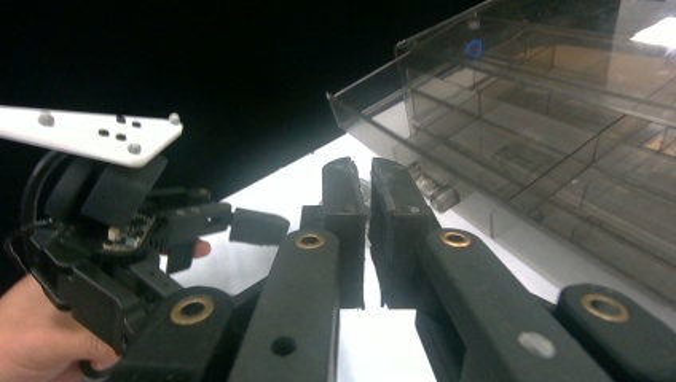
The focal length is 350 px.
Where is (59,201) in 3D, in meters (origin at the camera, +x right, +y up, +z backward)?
(-0.121, -0.005, -0.150)

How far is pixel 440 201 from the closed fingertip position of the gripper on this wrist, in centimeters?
5.8

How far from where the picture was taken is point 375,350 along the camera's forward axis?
20.8cm

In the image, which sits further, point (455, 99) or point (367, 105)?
point (367, 105)

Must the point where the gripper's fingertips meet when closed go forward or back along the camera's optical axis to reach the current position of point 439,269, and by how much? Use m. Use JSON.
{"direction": "back", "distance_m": 0.047}

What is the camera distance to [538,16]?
267mm

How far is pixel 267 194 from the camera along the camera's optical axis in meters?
0.350

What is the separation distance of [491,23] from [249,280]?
275 millimetres

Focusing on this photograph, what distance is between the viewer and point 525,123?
0.195m

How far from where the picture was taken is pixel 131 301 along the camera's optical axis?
146 mm

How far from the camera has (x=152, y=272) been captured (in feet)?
0.539

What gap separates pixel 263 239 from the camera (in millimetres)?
248

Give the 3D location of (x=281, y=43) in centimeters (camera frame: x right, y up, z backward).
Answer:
(-6.6, 17.4, -40.8)

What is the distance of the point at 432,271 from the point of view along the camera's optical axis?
0.225 ft

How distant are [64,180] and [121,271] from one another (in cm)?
4.7

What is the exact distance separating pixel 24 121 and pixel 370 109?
7.92 inches

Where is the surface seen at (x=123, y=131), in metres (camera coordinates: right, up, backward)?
(-0.102, 0.028, -0.164)

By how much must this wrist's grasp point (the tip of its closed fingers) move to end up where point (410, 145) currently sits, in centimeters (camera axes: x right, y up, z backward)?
(2.8, 2.9, -6.0)

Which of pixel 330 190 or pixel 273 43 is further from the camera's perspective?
pixel 273 43

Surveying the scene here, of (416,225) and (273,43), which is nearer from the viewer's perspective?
(416,225)

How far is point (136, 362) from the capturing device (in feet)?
0.156

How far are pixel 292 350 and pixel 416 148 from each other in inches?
5.26

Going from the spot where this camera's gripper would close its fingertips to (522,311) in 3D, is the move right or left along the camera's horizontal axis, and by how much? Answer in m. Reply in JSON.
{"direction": "right", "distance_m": 0.020}

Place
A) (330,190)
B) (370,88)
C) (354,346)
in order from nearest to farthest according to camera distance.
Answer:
(330,190)
(354,346)
(370,88)

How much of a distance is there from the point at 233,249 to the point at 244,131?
18.4 cm

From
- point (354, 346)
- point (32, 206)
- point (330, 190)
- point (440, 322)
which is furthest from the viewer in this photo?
point (354, 346)

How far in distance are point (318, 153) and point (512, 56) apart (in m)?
0.204
